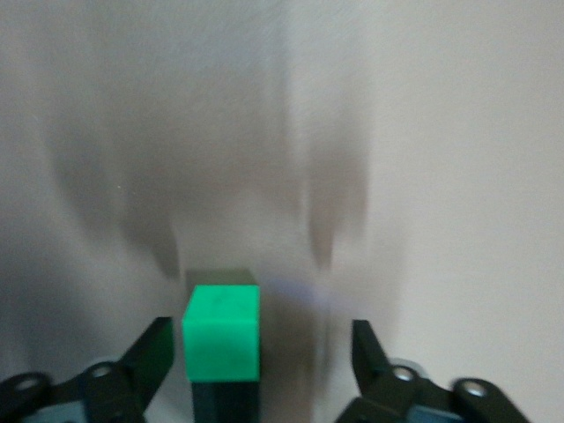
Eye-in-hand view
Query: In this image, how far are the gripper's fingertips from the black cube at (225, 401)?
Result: Roughly 6.3 centimeters
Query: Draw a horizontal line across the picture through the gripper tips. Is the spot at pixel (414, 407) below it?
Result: Yes
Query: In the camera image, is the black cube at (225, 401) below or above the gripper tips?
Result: Below
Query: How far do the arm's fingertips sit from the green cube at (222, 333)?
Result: Roughly 2.8 centimeters
